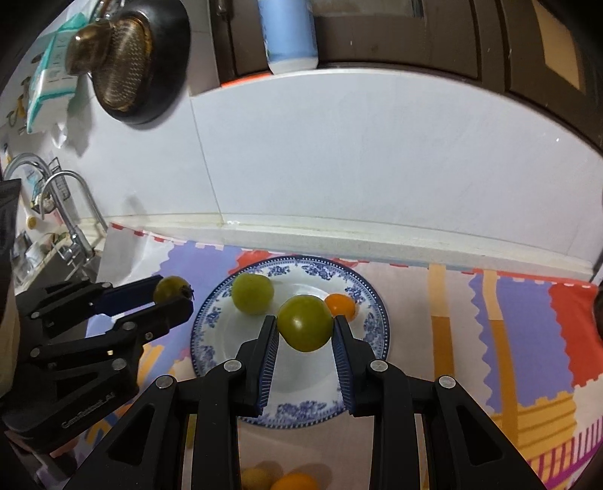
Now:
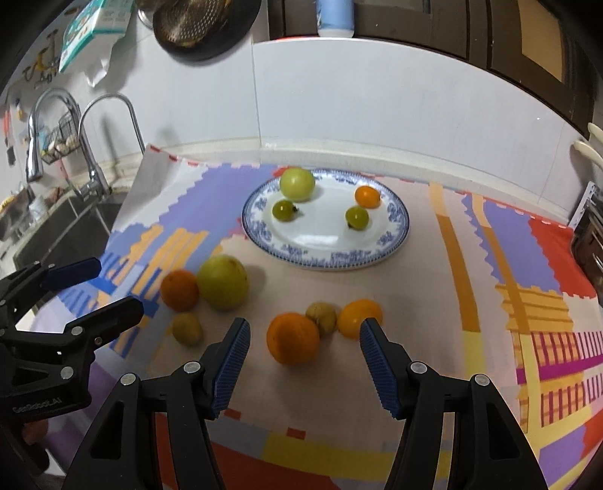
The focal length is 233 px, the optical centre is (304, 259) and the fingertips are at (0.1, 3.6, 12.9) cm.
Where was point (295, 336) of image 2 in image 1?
out of view
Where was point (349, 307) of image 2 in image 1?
[285, 477]
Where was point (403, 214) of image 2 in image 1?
[383, 333]
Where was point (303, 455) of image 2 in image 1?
out of view
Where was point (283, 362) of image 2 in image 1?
out of view
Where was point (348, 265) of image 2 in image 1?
[294, 425]
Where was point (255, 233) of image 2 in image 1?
[201, 365]
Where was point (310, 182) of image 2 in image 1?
[267, 292]
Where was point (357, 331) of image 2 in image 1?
out of view
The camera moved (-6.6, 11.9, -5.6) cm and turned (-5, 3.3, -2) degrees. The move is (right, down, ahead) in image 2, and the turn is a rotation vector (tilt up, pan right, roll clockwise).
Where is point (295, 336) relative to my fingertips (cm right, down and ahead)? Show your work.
Same point in image 1: out of view, so can't triangulate
Estimated depth: about 15.4 cm
Right of the camera: about -0.6 cm
Down from the camera: about 5.3 cm
Offset = (right, down, depth) - fingertips = (-0.6, 5.3, 15.4) - (0.1, 3.6, 12.9) = (-0.7, 1.7, 2.5) cm
Is that point where the fingertips would close? no
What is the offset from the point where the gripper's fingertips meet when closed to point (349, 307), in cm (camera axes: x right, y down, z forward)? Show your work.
Same point in image 1: (285, 477)
Lens distortion: too large to triangulate
Estimated depth: about 18.1 cm
Right of the camera = (x - centre x) * depth / focal length = (349 - 304) * 18.1 / 233 = 3.5 cm
Down from the camera = (y - centre y) * depth / focal length = (307 - 259) * 18.1 / 233 = 3.7 cm
Offset = (right, down, depth) - fingertips = (3.5, 3.7, 18.1) - (0.1, 3.6, 12.9) = (3.4, 0.1, 5.2) cm
Is that point where the fingertips would close? no
